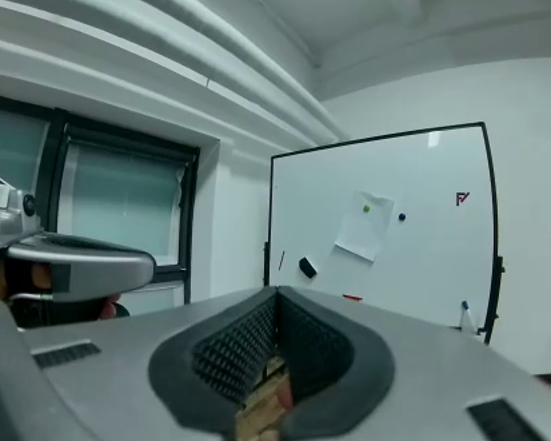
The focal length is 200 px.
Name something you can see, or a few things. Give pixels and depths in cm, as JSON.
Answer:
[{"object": "paper", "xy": [362, 230], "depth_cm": 95.5}]

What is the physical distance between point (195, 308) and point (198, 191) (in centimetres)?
135.4

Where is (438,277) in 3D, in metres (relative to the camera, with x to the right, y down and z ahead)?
(0.698, 0.271, 0.739)

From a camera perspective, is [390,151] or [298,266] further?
[298,266]

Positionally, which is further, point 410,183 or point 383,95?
point 383,95

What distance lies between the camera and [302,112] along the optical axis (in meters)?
1.32

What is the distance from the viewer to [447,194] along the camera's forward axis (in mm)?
710

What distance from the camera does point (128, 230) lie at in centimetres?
111.4

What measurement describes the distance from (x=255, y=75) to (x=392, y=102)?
1219 mm

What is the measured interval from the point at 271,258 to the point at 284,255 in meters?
0.11

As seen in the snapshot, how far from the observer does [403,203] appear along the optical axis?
2.730 ft

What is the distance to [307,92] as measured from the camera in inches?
41.33

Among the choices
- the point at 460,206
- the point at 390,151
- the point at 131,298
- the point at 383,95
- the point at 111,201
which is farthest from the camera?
the point at 383,95

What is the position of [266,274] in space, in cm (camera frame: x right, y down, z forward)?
(-6.1, 35.8, 133.7)

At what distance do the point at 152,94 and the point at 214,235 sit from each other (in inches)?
35.14

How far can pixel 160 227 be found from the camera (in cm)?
127.5

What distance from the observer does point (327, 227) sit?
1.07m

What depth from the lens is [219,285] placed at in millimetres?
1255
